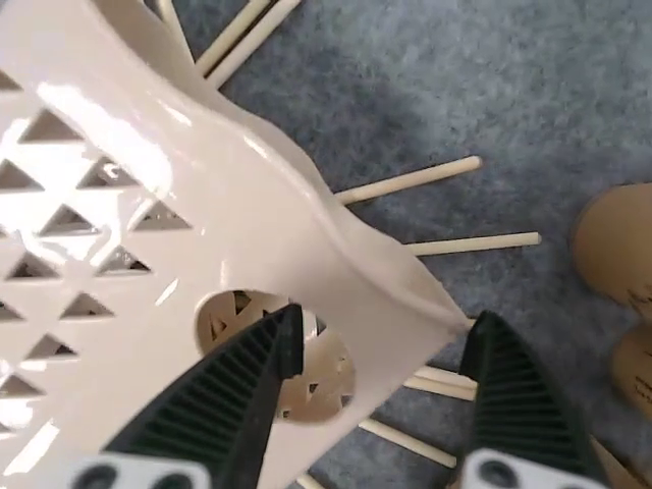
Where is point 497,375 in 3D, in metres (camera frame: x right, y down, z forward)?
(0.039, 0.030, 0.102)

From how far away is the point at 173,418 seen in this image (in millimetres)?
88

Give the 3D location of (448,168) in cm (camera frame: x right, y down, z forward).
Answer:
(5.7, -3.2, 20.8)

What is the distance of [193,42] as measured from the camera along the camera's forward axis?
188 mm

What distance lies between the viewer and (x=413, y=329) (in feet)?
0.460

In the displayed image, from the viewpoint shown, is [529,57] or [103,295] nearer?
[103,295]

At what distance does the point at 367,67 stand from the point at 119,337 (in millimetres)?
143

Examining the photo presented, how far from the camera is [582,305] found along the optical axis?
0.744 ft

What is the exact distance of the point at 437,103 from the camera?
0.204 metres

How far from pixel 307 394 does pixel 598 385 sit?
0.169 metres

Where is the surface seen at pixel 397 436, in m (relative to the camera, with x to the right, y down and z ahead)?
(0.036, 0.094, 0.222)

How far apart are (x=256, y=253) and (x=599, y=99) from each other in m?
0.181

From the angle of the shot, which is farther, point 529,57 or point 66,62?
point 529,57

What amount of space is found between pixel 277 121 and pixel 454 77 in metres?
0.080

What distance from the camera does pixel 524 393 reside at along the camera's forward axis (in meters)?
0.096

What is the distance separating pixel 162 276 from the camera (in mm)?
133

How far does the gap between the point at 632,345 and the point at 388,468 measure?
0.134 meters

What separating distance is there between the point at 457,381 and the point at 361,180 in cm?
10.6

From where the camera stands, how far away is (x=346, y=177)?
8.01 inches

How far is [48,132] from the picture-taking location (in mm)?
119
